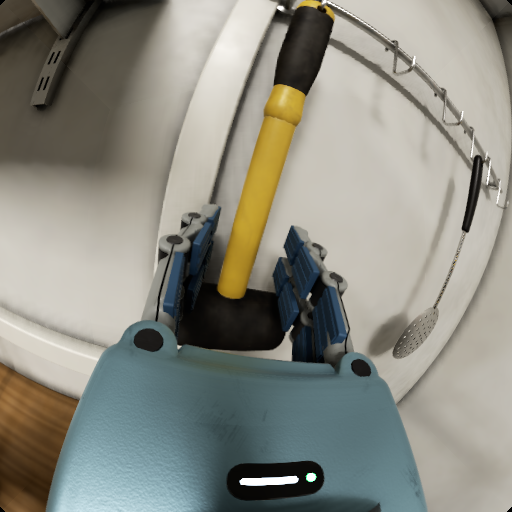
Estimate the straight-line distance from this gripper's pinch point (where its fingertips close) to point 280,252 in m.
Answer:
0.086

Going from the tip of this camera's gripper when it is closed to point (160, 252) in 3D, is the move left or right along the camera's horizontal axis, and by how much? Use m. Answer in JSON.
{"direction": "left", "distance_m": 0.036}

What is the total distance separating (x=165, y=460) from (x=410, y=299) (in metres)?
0.420

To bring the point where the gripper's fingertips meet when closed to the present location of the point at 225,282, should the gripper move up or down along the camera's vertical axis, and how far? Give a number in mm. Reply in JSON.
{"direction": "down", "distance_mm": 20}

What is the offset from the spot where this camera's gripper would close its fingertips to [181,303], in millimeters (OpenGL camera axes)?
(-34, -25, 42)

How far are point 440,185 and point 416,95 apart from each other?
0.146m

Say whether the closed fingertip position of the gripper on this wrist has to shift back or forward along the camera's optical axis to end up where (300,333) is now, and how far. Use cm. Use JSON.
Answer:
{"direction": "back", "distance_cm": 3.8}

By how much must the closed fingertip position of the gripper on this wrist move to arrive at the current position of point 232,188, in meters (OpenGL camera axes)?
(-0.017, 0.063, -0.045)

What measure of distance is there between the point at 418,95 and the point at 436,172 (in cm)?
12.1

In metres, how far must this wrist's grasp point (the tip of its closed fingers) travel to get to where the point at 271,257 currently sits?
0.083

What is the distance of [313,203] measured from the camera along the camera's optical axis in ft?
0.707

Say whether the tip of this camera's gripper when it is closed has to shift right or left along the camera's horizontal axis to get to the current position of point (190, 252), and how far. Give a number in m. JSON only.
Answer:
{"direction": "left", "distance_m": 0.029}

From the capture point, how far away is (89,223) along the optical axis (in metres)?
0.174

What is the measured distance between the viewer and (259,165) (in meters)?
0.133

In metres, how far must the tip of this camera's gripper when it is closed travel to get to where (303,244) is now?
0.039

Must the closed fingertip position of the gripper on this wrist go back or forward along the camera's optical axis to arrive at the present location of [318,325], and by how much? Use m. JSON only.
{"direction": "back", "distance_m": 0.058}

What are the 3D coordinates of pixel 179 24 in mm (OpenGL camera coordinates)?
(-76, 230, -115)

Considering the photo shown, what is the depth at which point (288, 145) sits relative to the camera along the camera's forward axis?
13.2cm

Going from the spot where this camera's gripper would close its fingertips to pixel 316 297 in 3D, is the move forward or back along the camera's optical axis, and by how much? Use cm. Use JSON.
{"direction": "back", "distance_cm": 4.3}

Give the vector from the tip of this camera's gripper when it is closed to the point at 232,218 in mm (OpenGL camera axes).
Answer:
(-17, 36, -56)
